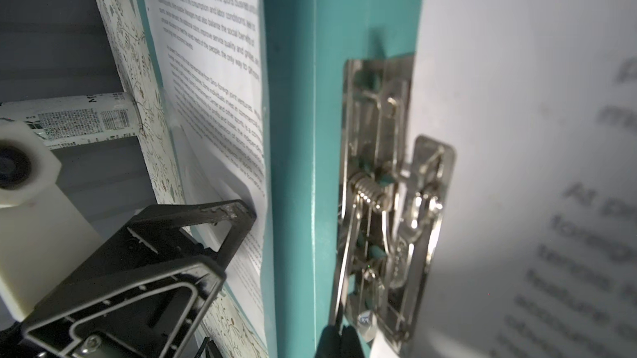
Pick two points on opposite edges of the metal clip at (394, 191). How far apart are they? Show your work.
True size ≈ 8.0 cm
Edge pixels: (385, 337), (403, 56)
Size in pixels = √((403 - 385)² + (337 - 56)²) = 282 px
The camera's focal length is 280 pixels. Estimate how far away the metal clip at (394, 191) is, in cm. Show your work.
Depth = focal length · true size / size in pixels = 280 · 8.0 / 282 = 7.9 cm
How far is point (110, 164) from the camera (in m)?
0.485
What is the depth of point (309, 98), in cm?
8.5
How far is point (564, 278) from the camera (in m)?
0.049
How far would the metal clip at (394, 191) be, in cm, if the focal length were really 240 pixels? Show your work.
Depth = focal length · true size / size in pixels = 240 · 8.0 / 282 = 6.8 cm
